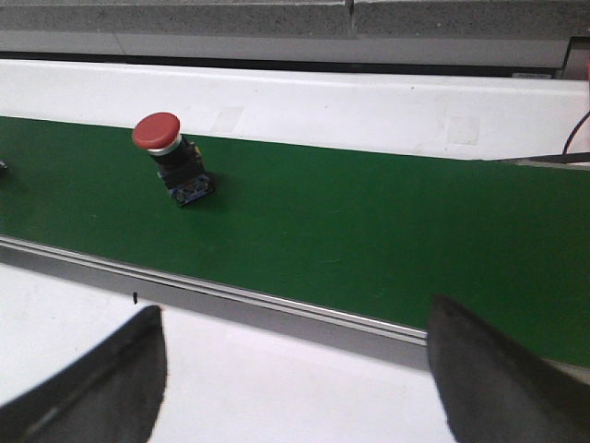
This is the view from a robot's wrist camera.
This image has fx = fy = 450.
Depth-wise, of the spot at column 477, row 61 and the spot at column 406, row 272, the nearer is the spot at column 406, row 272.
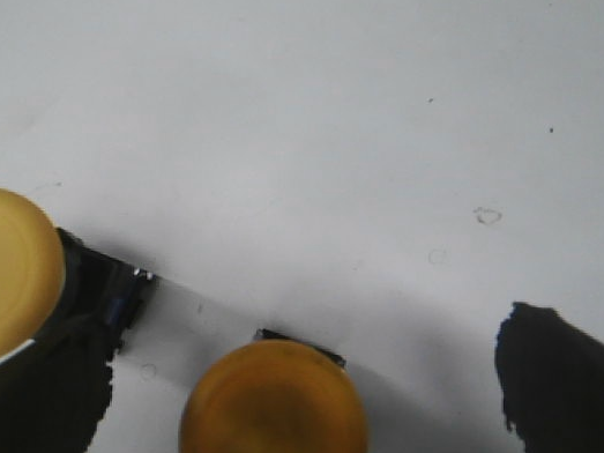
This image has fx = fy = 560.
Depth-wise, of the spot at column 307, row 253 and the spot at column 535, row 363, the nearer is the spot at column 535, row 363.
